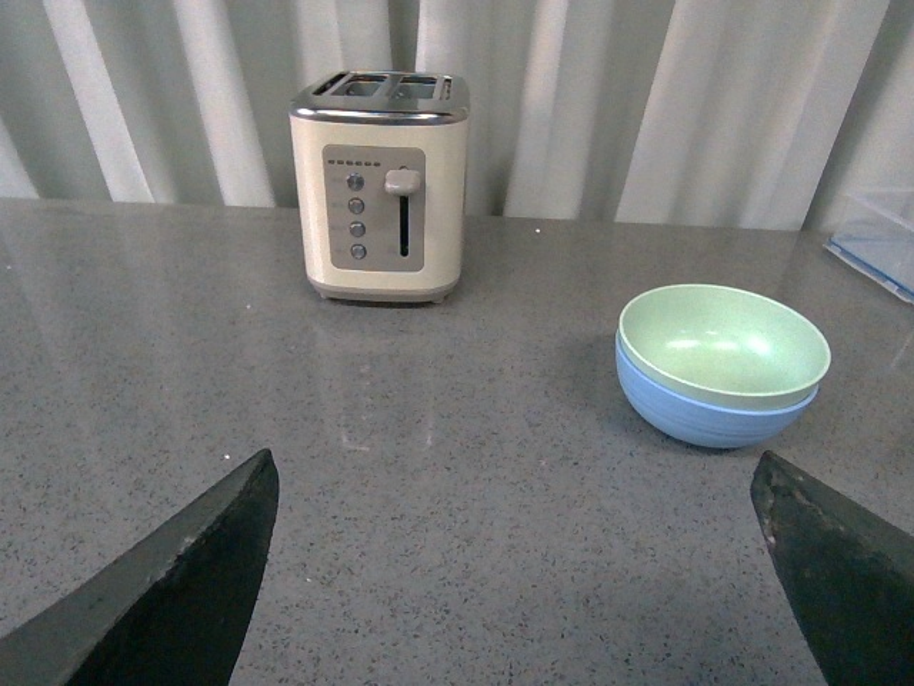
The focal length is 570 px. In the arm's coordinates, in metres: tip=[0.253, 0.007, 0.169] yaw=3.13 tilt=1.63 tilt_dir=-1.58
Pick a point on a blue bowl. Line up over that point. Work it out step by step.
Blue bowl: pixel (696, 422)
Where the gripper would land: below the picture
Error right in the picture ≈ 0.146 m
Error up in the picture ≈ 0.219 m
Picture right, in the arm's axes = (cos(yaw), sin(yaw)) = (cos(3.13), sin(3.13)) = (-1.000, 0.012)
Picture up, in the arm's axes = (-sin(yaw), cos(yaw)) = (-0.012, -1.000)
Move = error right × picture right + error up × picture up = 0.146 × (-1.000, 0.012) + 0.219 × (-0.012, -1.000) = (-0.149, -0.217) m
New position = tip + move = (0.253, 0.007) + (-0.149, -0.217) = (0.104, -0.210) m
Length of the move = √((-0.149)² + (-0.217)²) = 0.263 m
Already lined up (within 0.02 m)? 0.263 ≥ 0.02, so no
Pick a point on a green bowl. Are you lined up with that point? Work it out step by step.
Green bowl: pixel (724, 346)
Where the gripper would land: below the picture
Error right in the picture ≈ 0.206 m
Error up in the picture ≈ 0.320 m
Picture right, in the arm's axes = (cos(yaw), sin(yaw)) = (cos(3.13), sin(3.13)) = (-1.000, 0.012)
Picture up, in the arm's axes = (-sin(yaw), cos(yaw)) = (-0.012, -1.000)
Move = error right × picture right + error up × picture up = 0.206 × (-1.000, 0.012) + 0.320 × (-0.012, -1.000) = (-0.210, -0.318) m
New position = tip + move = (0.253, 0.007) + (-0.210, -0.318) = (0.043, -0.311) m
Length of the move = √((-0.210)² + (-0.318)²) = 0.381 m
Lined up (within 0.02 m)? 0.381 ≥ 0.02, so no
